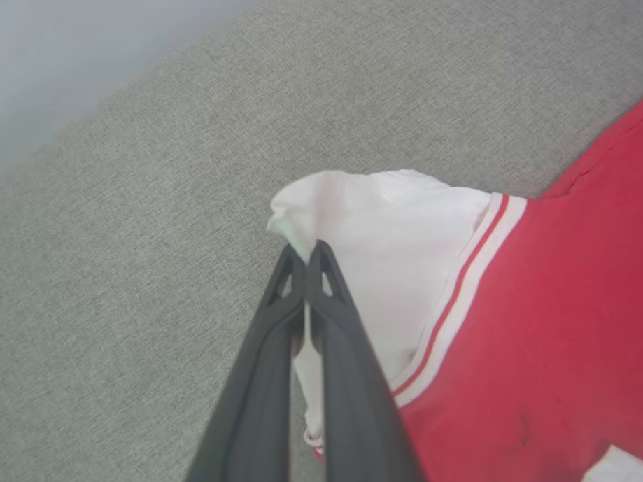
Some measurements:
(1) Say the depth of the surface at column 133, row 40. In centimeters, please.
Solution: Estimated at 37.2 centimeters.
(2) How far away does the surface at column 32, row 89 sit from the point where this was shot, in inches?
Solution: Maybe 13.8 inches.
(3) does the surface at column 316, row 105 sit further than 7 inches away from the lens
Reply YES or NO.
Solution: YES.
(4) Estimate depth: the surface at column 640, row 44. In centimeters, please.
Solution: I'd estimate 22.2 centimeters.
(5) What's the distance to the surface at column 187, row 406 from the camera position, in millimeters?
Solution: The depth is 186 millimeters.
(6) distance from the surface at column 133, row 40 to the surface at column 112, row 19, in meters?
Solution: About 0.031 meters.
